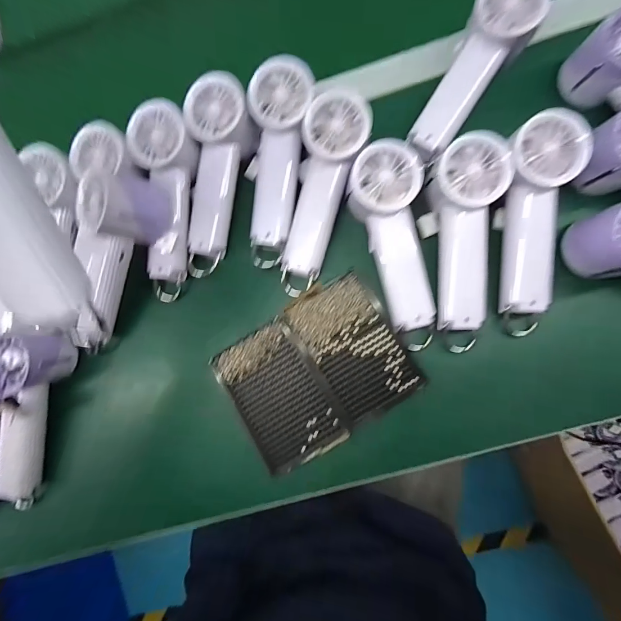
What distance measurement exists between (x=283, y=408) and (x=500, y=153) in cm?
31.5

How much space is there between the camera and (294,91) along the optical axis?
12.97 inches

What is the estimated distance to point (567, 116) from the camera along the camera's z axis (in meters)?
0.291

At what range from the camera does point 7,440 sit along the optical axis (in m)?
0.353

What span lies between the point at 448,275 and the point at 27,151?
443 mm

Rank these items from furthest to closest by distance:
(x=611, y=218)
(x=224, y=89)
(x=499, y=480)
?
(x=499, y=480) > (x=224, y=89) > (x=611, y=218)

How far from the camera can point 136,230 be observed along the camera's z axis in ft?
1.089

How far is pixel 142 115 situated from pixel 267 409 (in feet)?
1.076

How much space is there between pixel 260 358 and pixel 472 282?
0.736ft

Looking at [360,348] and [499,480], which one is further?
[499,480]

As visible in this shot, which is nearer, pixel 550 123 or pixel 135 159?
pixel 550 123

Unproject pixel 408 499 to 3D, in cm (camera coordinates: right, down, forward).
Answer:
(13.5, 26.0, 45.9)

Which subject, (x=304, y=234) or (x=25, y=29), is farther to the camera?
(x=25, y=29)

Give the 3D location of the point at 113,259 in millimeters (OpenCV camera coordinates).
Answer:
(-198, -51, 335)

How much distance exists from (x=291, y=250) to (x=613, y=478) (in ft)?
3.565

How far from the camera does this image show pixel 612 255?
11.40 inches

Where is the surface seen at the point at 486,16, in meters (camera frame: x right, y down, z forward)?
(0.169, -0.284, 0.322)

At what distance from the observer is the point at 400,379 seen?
0.333 meters

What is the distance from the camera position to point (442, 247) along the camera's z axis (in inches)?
13.06

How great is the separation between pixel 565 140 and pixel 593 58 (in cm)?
9.4

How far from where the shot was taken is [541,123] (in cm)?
29.3

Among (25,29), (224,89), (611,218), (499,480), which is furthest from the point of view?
(499,480)

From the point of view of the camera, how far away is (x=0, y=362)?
33.8cm
